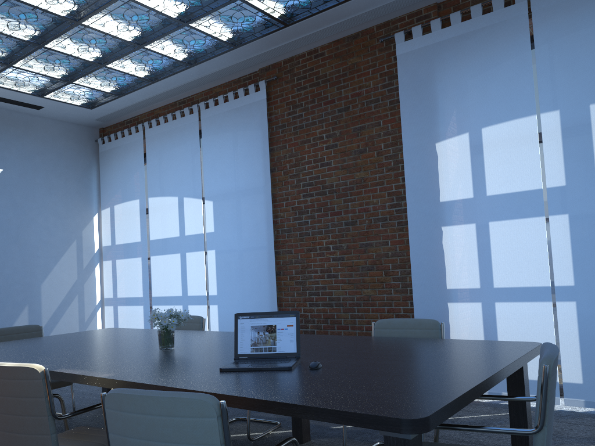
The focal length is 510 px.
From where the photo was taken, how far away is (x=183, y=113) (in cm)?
767

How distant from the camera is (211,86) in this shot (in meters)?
7.26

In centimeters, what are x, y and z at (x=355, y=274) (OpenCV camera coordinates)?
(66, 36, 582)

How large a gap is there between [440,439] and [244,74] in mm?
5134

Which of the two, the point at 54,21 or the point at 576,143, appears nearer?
the point at 576,143

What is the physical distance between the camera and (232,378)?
251 cm

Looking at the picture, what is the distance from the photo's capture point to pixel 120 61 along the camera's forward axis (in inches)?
248

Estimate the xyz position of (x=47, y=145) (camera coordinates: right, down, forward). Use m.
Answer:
(-3.98, -1.56, 8.19)

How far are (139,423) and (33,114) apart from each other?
7639 millimetres

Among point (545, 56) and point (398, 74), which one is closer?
point (545, 56)

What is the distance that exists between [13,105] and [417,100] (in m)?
5.93

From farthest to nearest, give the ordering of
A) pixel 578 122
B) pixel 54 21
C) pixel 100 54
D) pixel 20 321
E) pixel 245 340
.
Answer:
pixel 20 321 → pixel 100 54 → pixel 54 21 → pixel 578 122 → pixel 245 340

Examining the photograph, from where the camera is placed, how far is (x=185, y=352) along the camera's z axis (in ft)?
11.4

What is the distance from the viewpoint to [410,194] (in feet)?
17.5

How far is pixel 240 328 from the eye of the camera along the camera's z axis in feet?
9.87

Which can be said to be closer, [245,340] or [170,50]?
[245,340]

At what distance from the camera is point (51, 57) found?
20.0ft

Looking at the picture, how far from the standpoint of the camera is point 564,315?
14.7 ft

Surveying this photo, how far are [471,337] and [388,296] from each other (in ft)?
3.23

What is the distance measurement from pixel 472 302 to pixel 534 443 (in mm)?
3023

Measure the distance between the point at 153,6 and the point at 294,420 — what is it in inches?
162

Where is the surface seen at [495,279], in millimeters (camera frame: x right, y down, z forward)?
(1857, 338, 4819)

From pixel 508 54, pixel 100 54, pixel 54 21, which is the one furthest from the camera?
pixel 100 54
